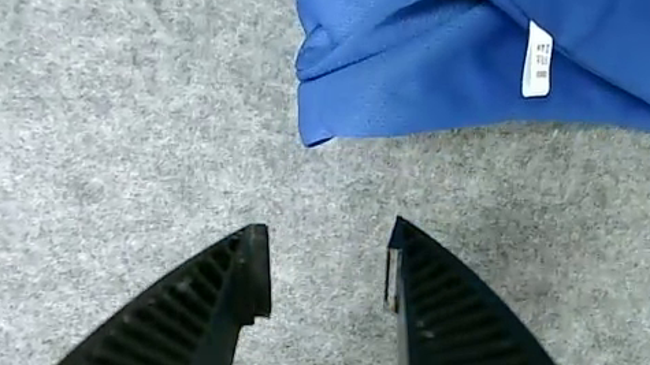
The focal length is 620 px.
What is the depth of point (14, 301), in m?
0.235
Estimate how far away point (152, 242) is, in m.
0.228
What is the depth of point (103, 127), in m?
0.211
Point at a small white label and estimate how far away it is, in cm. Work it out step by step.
Pixel: (538, 62)
Endpoints: (534, 97), (540, 27)
Size in pixels = √((540 - 534)² + (97 - 27)²) = 70 px
Actual size ≈ 2.2 cm
Distance from the camera = focal length × actual size / size in pixels = 620 × 2.2 / 70 = 19.5 cm
